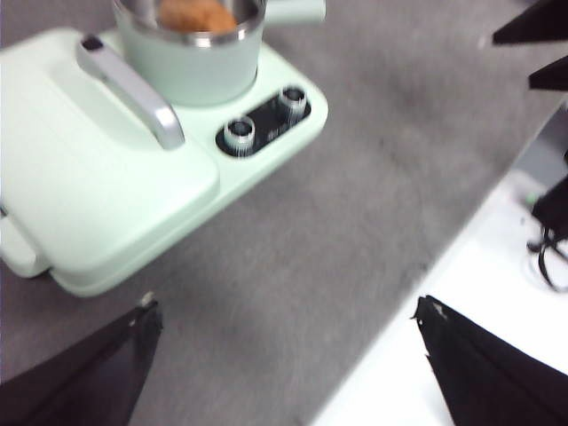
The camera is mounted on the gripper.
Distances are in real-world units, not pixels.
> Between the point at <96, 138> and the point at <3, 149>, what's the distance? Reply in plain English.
The point at <96, 138> and the point at <3, 149> sit about 7.5 centimetres from each other.
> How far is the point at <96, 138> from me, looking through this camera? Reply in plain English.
The photo places the point at <96, 138> at a depth of 37.2 centimetres.
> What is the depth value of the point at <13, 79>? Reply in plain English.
From where the picture was taken, the point at <13, 79> is about 38.9 centimetres away.
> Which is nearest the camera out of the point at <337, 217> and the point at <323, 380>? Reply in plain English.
Of the point at <337, 217> and the point at <323, 380>, the shallower in depth is the point at <323, 380>.
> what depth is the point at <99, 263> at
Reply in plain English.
The point at <99, 263> lies at roughly 32.5 centimetres from the camera.
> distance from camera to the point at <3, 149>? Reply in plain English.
The camera's distance to the point at <3, 149> comes out to 35.1 centimetres.
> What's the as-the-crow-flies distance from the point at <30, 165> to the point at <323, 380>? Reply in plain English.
Measured in 3D, the distance from the point at <30, 165> to the point at <323, 380> is 32.9 centimetres.
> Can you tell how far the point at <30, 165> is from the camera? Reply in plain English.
The estimated depth of the point at <30, 165> from the camera is 34.9 centimetres.
